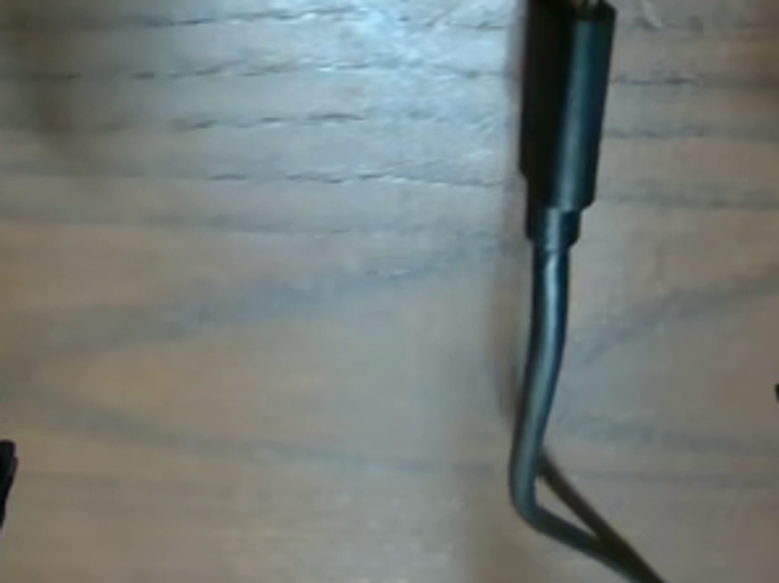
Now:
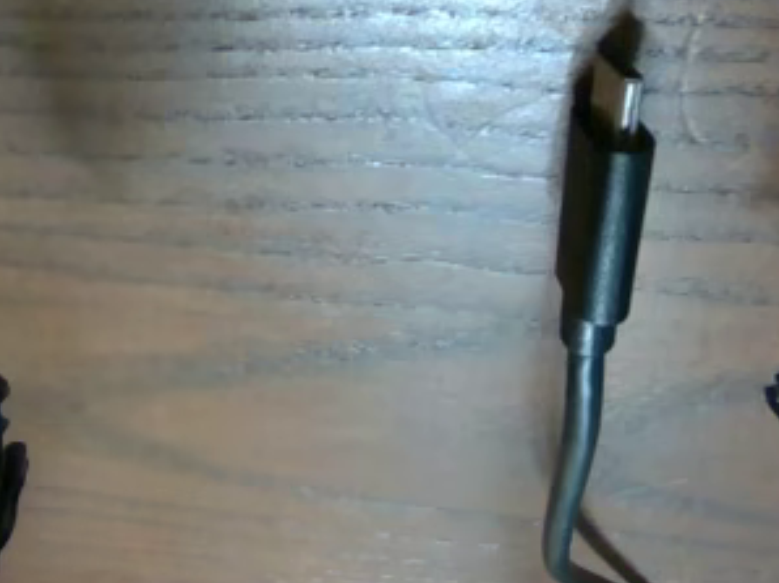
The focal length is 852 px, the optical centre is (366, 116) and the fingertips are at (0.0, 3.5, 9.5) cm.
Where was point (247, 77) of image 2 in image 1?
out of view
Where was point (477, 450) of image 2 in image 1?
[437, 393]
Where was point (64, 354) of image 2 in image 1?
[4, 313]
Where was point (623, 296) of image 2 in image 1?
[588, 177]
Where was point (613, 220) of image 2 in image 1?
[577, 95]
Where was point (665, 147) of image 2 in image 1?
[622, 34]
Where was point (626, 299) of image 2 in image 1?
[591, 181]
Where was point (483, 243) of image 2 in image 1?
[441, 153]
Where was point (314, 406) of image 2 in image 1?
[269, 354]
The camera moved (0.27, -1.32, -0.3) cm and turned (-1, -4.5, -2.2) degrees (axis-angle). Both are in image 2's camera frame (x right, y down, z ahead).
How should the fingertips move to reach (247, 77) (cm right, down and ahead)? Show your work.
Match in image 1: out of view, so can't triangulate
Estimated depth ≈ 9.7 cm
Right of the camera = (x − centre x) × depth ÷ focal length = (247 − 366) × 9.7 ÷ 852 = -1.4 cm
Down from the camera = (y − centre y) × depth ÷ focal length = (77 − 116) × 9.7 ÷ 852 = -0.4 cm
From the fingertips = (right, down, depth) − fingertips = (-1.4, -0.4, 9.7) − (0.0, 3.5, 9.5) = (-1.4, -3.9, 0.2) cm
Would closing now pinch that exact spot? no
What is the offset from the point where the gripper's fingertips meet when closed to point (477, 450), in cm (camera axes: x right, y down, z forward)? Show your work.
Match in image 1: (437, 393)
Lens distortion: small
Without the rotation = (437, 393) rotated by (1, 4.5, 2.2) degrees = (494, 383)
Parallax in y = 383 − 450 = -67 px
Pixels from centre = 383 − 116 = 267 px
Depth = (focal length × move down − pixels from centre × move ahead) ÷ parallax = (852 × (-1.32) − 267 × (-0.3)) ÷ (-67) = (-1124.64 − (-80.1)) ÷ (-67) = -1044.54 ÷ (-67) = 15.6 cm
Right of the camera = (x − centre x) × depth ÷ focal length = (477 − 366) × 15.6 ÷ 852 = 2.0 cm
Down from the camera = (y − centre y) × depth ÷ focal length = (450 − 116) × 15.6 ÷ 852 = 6.1 cm
From the fingertips = (right, down, depth) − fingertips = (2.0, 6.1, 15.6) − (0.0, 3.5, 9.5) = (2.0, 2.6, 6.1) cm
Would closing now pinch that exact spot? no
